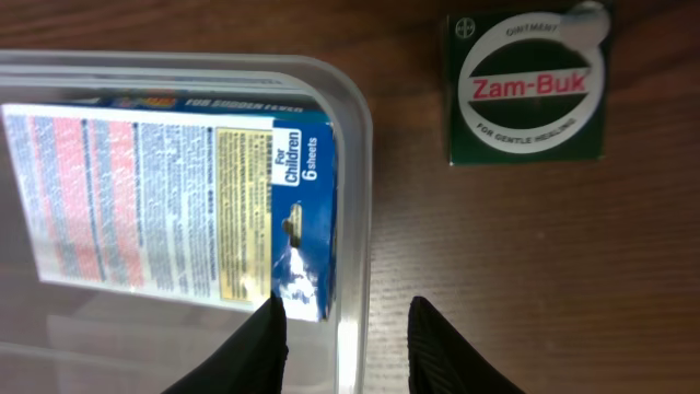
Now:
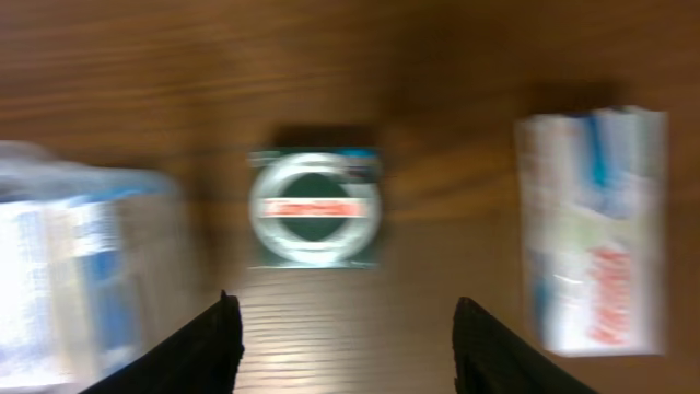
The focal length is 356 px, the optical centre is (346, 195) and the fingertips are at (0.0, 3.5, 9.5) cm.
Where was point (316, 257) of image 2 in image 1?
[528, 148]
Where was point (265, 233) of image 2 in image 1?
[474, 121]
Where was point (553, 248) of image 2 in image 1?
out of view
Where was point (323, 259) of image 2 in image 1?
[535, 150]
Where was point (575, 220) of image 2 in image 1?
out of view
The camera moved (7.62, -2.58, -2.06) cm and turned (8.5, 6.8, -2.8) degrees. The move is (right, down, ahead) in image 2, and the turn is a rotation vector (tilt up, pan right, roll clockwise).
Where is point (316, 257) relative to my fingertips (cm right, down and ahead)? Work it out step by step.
Same point in image 1: (528, 148)
Lens distortion: small
Corrected for the turn = (528, 148) rotated by (-8.5, -6.8, 2.8) degrees = (477, 210)
Disparity in x = 477 - 316 = 161 px
Pixels from centre = 477 - 346 = 131 px
Depth = (focal length · move right - pixels from centre · move ahead) / disparity = (356 · 7.62 - 131 · (-2.06)) / 161 = (2712.72 - (-269.86)) / 161 = 2982.58 / 161 = 18.5 cm
Right of the camera = (x - centre x) · depth / focal length = (316 - 346) · 18.5 / 356 = -1.6 cm
Down from the camera = (y - centre y) · depth / focal length = (257 - 195) · 18.5 / 356 = 3.2 cm
Offset = (right, down, depth) - fingertips = (-1.6, 3.2, 18.5) - (0.0, 3.5, 9.5) = (-1.6, -0.3, 9.0) cm
If I closed now, would that point be between the fingertips? no
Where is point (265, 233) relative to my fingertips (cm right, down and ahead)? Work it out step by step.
Same point in image 1: (474, 121)
Lens distortion: small
Corrected for the turn = (474, 121) rotated by (-8.5, -6.8, 2.8) degrees = (428, 181)
Disparity in x = 428 - 265 = 163 px
Pixels from centre = 428 - 346 = 82 px
Depth = (focal length · move right - pixels from centre · move ahead) / disparity = (356 · 7.62 - 82 · (-2.06)) / 163 = (2712.72 - (-168.92)) / 163 = 2881.64 / 163 = 17.7 cm
Right of the camera = (x - centre x) · depth / focal length = (265 - 346) · 17.7 / 356 = -4.0 cm
Down from the camera = (y - centre y) · depth / focal length = (233 - 195) · 17.7 / 356 = 1.9 cm
Offset = (right, down, depth) - fingertips = (-4.0, 1.9, 17.7) - (0.0, 3.5, 9.5) = (-4.0, -1.6, 8.2) cm
If I closed now, would that point be between the fingertips? no
